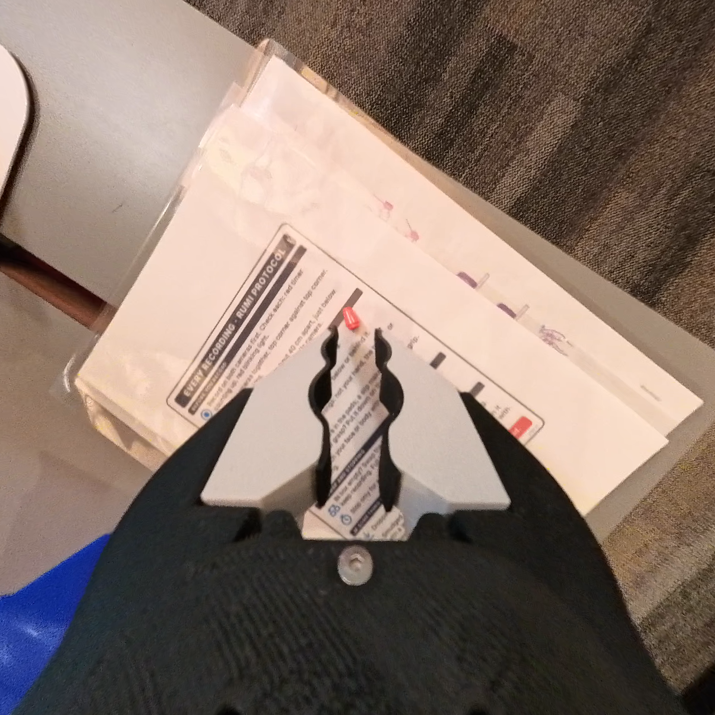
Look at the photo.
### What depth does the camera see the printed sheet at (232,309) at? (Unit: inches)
Looking through the camera, the printed sheet at (232,309) is about 6.7 in away.

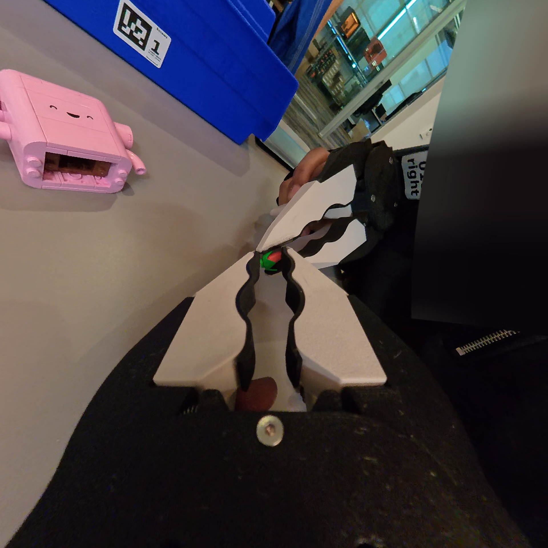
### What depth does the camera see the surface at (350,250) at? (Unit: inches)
Looking through the camera, the surface at (350,250) is about 7.5 in away.

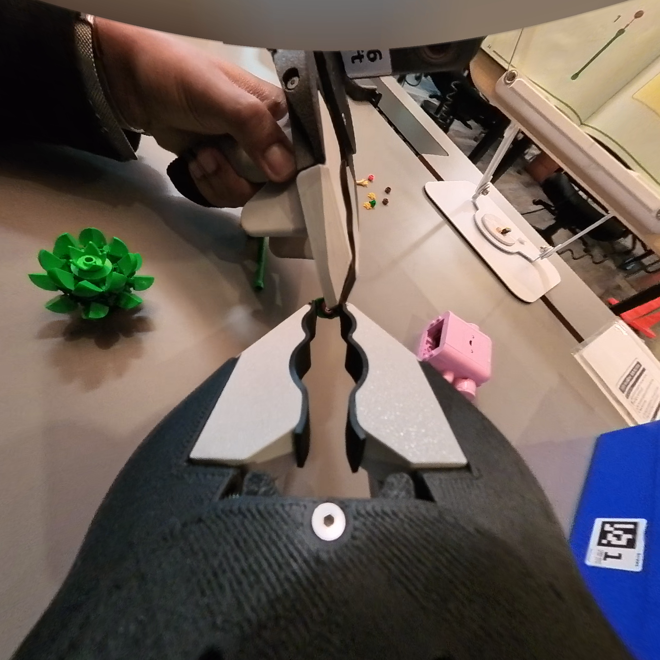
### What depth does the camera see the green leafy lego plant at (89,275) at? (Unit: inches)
Looking through the camera, the green leafy lego plant at (89,275) is about 5.3 in away.

